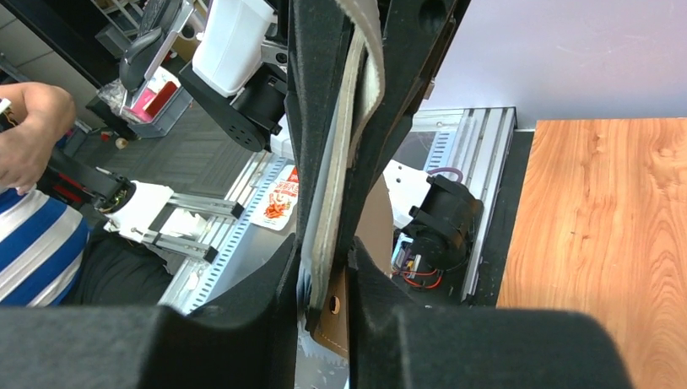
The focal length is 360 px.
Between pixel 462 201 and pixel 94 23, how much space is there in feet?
15.028

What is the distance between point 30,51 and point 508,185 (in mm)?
4302

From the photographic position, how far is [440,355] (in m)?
0.031

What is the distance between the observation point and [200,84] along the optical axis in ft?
1.283

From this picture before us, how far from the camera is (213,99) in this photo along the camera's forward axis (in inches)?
15.64

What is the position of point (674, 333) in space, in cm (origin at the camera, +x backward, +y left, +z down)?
(-37.8, -34.6, 14.5)

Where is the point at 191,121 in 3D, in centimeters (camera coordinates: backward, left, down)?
(-316.8, 133.7, -64.5)

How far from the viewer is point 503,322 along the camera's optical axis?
0.107 feet

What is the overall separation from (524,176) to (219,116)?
1.509ft

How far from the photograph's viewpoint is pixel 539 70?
57.3 centimetres

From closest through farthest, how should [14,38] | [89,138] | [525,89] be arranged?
1. [525,89]
2. [14,38]
3. [89,138]

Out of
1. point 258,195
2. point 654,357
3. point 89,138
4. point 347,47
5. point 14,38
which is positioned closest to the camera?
point 347,47

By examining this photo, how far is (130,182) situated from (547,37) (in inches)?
35.95

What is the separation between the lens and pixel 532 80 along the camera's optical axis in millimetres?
593

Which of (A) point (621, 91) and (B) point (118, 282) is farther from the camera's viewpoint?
(B) point (118, 282)

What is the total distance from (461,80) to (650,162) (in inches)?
12.04

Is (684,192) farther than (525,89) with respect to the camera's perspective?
No

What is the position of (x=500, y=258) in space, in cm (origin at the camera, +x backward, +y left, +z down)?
(-51.2, -22.1, 9.1)

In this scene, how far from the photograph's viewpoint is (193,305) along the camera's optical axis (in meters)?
0.689

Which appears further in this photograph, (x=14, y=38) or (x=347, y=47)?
(x=14, y=38)

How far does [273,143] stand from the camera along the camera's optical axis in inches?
17.02

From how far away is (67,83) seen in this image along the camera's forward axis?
3503 millimetres

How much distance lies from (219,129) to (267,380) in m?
2.983
